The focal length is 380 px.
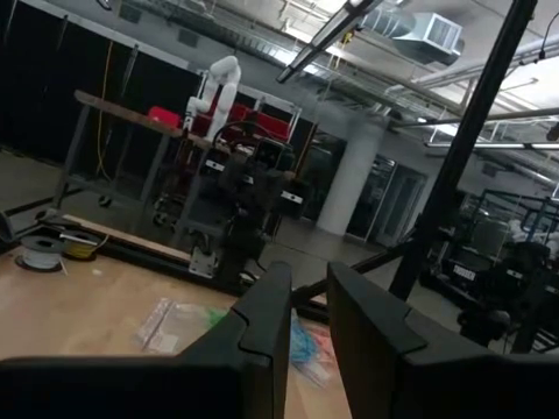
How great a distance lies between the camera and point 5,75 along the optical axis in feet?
13.48

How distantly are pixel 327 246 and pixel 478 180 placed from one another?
2.13m

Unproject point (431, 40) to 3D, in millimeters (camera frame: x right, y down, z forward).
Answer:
(1387, -1546, 3443)

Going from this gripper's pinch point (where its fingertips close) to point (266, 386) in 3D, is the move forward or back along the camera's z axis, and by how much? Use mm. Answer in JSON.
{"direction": "back", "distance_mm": 54}

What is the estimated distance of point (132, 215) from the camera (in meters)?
3.54

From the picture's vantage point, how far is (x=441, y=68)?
4.49m

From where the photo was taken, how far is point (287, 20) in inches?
177.30

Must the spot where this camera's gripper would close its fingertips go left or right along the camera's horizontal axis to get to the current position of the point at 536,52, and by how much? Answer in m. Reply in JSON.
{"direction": "right", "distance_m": 2.073}

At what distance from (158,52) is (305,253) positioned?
9.450 ft

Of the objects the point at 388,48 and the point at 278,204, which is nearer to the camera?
the point at 278,204

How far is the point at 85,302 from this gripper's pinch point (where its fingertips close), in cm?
52.4

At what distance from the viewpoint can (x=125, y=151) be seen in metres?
3.61

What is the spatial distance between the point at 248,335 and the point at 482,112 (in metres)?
0.82

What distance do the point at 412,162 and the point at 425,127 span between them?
54.8cm

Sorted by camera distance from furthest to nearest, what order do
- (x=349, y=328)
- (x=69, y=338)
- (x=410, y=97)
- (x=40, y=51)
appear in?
(x=410, y=97) > (x=40, y=51) > (x=69, y=338) > (x=349, y=328)

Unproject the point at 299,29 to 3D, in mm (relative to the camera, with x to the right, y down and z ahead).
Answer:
(245, -2166, 4544)

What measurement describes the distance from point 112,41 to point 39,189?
1945 millimetres

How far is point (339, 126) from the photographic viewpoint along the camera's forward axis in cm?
542.7

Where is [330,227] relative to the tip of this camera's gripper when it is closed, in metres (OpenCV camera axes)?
(0.729, 0.244, 5.408)

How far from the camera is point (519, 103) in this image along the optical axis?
4293 millimetres

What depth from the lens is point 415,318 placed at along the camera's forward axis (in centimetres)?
7.1

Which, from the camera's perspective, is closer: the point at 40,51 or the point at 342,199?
the point at 40,51

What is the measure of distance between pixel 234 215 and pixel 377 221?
4963 millimetres

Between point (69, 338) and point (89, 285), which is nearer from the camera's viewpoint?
point (69, 338)

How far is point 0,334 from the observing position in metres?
0.40

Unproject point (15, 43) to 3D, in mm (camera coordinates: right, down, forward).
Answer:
(-2910, -1831, 4104)

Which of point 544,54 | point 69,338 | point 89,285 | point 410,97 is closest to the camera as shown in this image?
point 69,338
